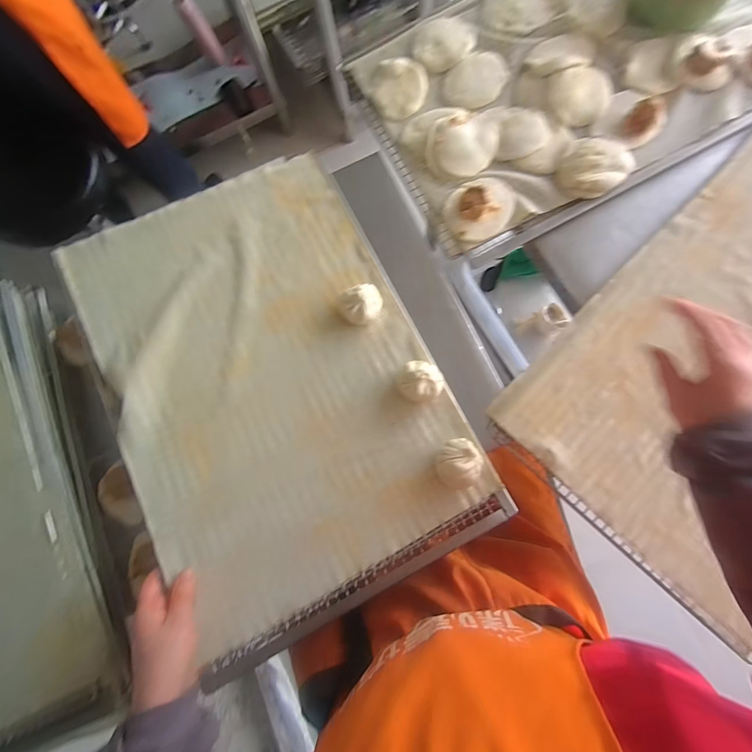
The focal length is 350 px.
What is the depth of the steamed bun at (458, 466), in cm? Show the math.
Edge pixels: (459, 438), (459, 489)
Actual size ~ 6.1 cm
Size in the image = 489 - 438 = 51 px
Distance from the camera = focal length * actual size / size in the image = 350 * 6.1 / 51 = 41.9 cm
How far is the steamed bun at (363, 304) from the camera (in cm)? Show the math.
Edge pixels: (337, 304), (383, 304)
Actual size ~ 6.2 cm
Size in the image = 383 - 337 = 46 px
Distance from the camera = focal length * actual size / size in the image = 350 * 6.2 / 46 = 47.2 cm
